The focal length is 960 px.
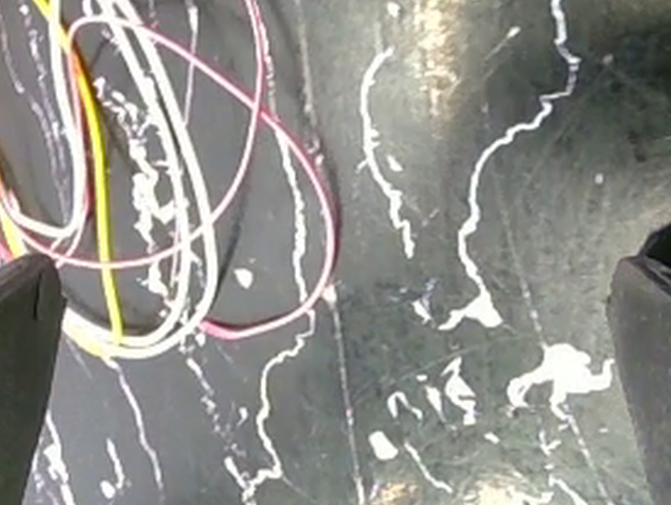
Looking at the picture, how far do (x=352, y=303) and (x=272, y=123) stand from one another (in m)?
0.041

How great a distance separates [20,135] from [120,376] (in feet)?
0.246

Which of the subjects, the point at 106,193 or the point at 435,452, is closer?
the point at 435,452

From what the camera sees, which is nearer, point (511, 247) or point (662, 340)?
point (662, 340)

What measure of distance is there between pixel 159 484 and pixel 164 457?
0.038 feet

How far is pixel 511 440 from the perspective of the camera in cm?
18.4

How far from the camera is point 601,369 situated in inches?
6.42

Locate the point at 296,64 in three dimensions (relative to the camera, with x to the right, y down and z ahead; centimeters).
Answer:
(-0.8, -3.7, 18.5)

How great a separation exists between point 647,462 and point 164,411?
0.163 m

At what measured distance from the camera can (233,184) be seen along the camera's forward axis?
0.213 meters

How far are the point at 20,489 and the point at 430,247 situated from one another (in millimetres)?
82

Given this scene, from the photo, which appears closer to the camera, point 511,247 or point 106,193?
point 511,247

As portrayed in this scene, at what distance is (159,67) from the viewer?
0.707ft

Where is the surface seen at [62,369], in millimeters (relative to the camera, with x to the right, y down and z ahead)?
(-86, 36, 305)

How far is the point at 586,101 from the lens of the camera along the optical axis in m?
0.146

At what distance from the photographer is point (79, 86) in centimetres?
24.1

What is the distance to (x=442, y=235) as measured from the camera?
17.6cm

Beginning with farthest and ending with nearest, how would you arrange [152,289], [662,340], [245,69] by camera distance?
1. [152,289]
2. [245,69]
3. [662,340]

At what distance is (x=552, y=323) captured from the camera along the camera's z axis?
0.166m

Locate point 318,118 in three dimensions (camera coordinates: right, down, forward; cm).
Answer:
(-0.3, -2.6, 18.7)

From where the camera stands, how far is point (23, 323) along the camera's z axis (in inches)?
5.29

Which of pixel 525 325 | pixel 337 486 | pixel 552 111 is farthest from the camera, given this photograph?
pixel 337 486
